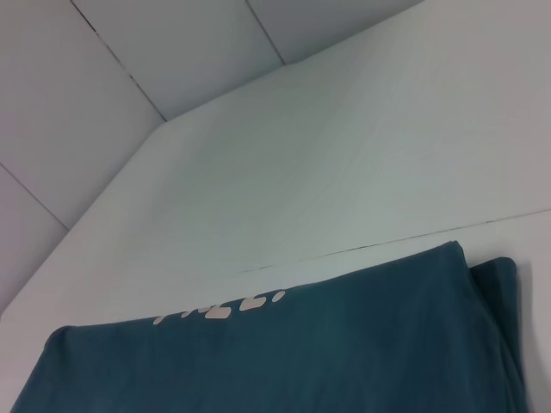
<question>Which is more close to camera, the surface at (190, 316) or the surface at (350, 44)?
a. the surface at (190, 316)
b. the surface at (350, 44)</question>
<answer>a. the surface at (190, 316)</answer>
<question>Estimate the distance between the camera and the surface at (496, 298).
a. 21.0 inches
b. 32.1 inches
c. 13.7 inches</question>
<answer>c. 13.7 inches</answer>
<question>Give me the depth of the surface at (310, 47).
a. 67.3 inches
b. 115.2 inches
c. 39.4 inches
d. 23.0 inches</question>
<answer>c. 39.4 inches</answer>
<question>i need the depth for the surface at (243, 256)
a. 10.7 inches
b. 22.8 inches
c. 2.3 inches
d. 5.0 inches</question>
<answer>b. 22.8 inches</answer>
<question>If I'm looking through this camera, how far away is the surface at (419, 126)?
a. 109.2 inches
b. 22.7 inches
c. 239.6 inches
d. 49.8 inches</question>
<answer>b. 22.7 inches</answer>
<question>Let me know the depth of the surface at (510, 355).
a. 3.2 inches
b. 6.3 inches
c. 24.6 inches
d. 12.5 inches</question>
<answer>d. 12.5 inches</answer>
